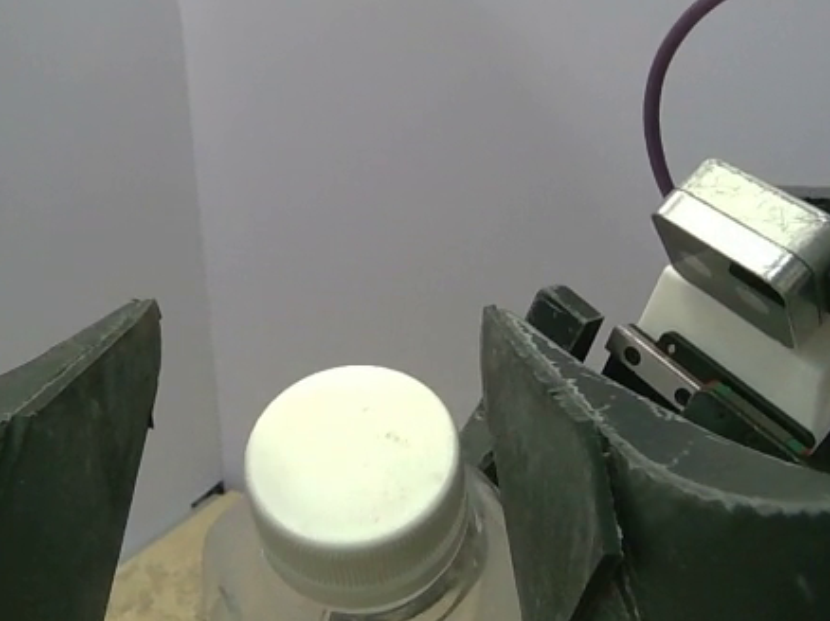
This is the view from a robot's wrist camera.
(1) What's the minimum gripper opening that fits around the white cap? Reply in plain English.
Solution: To grasp the white cap, the gripper must open about 3.6cm.
